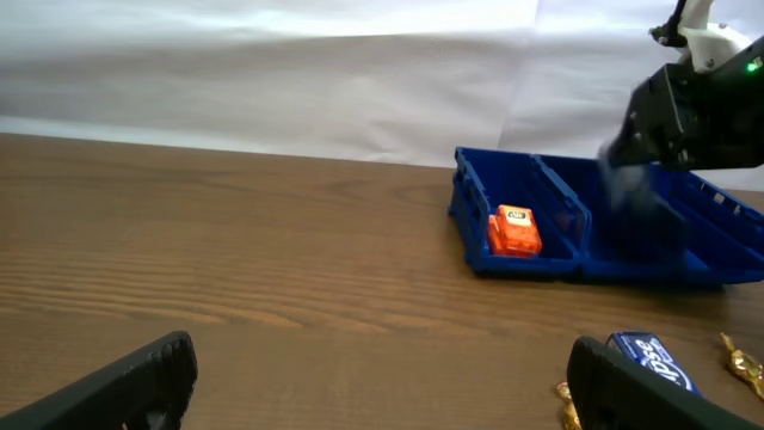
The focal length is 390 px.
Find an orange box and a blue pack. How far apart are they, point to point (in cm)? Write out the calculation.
Orange box: at (518, 231), depth ≈ 39.2 cm
Blue pack: at (640, 345), depth ≈ 29.9 cm
Offset in the image plane ≈ 10.6 cm
Depth offset = 39.2 - 29.9 = 9.3 cm
Distance = sqrt(offset in the image plane^2 + depth offset^2) = sqrt(10.6^2 + 9.3^2) = 14.1 cm
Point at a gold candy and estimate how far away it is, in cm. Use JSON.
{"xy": [744, 366], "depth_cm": 31.0}
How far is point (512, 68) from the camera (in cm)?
54.3
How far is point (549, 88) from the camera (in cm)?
55.7
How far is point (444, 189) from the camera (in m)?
0.56
